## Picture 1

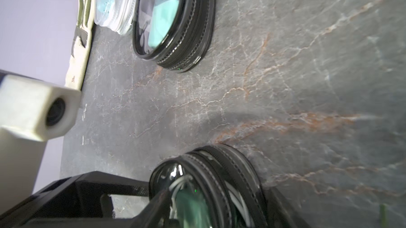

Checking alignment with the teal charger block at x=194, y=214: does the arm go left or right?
left
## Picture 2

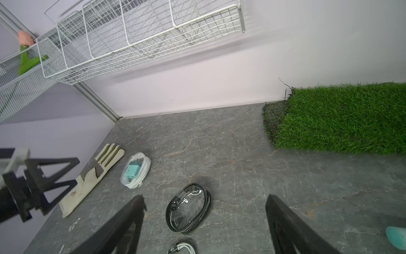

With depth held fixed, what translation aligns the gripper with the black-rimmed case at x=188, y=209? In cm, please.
3.9 to the left, 24.5 down
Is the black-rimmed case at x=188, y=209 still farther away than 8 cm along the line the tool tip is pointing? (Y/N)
Y
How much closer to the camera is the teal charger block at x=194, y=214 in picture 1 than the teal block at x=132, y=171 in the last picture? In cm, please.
35.9
